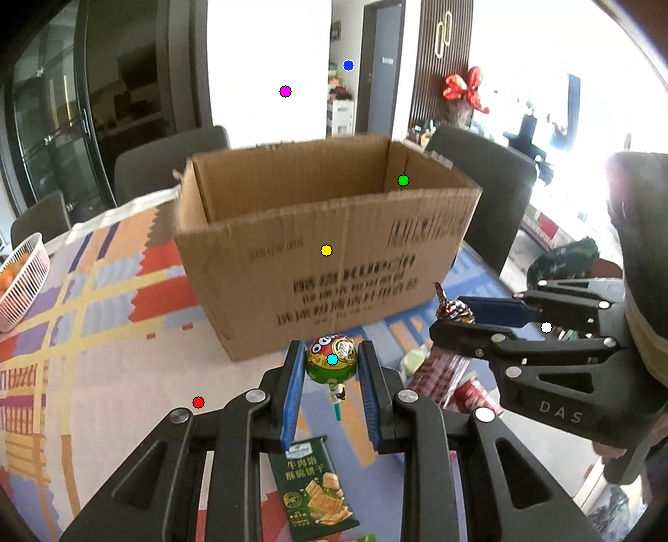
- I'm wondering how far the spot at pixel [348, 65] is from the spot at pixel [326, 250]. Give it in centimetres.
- 392.6 centimeters
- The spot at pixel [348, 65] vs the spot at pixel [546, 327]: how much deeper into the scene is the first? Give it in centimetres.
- 235.9 centimeters
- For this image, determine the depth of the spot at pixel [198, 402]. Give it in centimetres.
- 19.7 centimeters
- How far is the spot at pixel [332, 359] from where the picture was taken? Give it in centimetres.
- 11.0 centimeters
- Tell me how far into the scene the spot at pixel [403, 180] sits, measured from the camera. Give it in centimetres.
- 27.9 centimeters
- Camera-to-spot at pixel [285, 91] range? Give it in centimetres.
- 101.6 centimeters
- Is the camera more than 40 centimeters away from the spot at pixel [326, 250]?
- No
